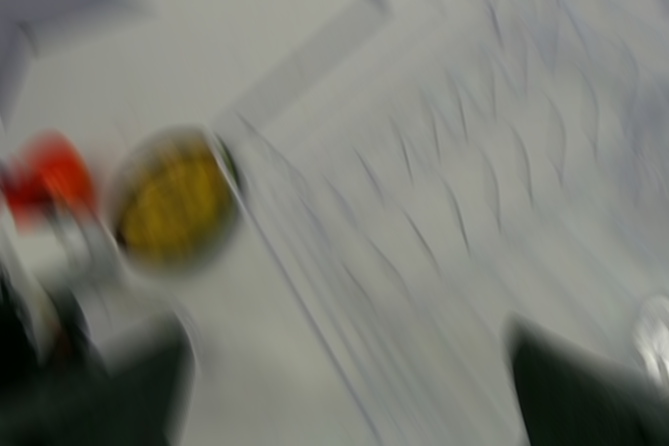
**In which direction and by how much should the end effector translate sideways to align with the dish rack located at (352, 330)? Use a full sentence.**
In the left-right direction, the dish rack located at (352, 330) is displaced from the claw by 4 mm right.

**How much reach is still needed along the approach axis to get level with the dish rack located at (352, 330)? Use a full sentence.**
Moving straight along its axis, the tool tip reaches the level of the dish rack located at (352, 330) after 169 mm.

